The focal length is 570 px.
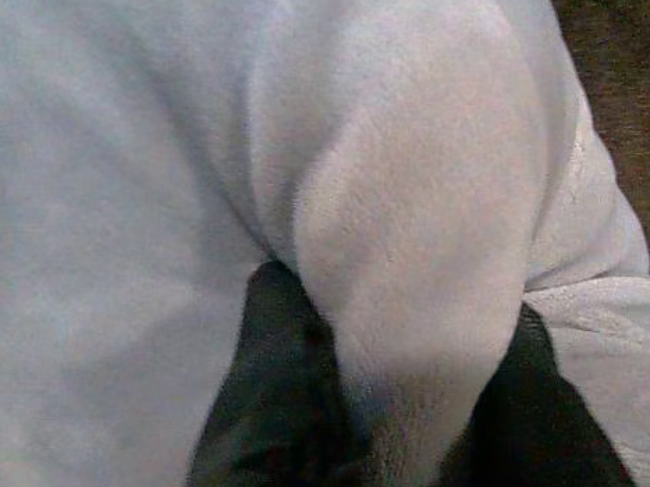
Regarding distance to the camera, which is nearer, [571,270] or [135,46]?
[135,46]

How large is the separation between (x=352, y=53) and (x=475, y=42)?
0.044 ft

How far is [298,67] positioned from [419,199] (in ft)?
0.068

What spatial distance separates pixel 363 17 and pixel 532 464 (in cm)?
5.1

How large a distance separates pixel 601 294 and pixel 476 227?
67mm

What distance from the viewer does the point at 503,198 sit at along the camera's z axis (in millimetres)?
61

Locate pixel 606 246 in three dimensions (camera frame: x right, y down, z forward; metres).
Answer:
(0.057, 0.001, 0.113)

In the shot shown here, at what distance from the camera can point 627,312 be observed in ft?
0.368

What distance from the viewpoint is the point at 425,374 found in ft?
0.198

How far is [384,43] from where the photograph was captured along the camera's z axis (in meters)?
0.061

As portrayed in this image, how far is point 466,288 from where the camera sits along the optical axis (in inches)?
2.38

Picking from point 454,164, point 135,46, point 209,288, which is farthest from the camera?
point 209,288

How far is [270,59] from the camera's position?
6.6cm

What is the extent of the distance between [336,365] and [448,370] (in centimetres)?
1.2

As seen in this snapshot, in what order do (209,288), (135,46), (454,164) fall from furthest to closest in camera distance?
(209,288), (135,46), (454,164)

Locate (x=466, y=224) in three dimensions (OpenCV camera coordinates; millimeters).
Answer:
(15, -2, 60)

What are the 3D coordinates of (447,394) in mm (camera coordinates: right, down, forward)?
(13, 16, 61)

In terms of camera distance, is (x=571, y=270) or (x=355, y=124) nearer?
(x=355, y=124)

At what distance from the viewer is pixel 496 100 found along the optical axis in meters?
0.062

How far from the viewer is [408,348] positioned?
0.060m

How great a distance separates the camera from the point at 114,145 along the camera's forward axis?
9.5cm

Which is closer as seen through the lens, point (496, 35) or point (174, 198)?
point (496, 35)
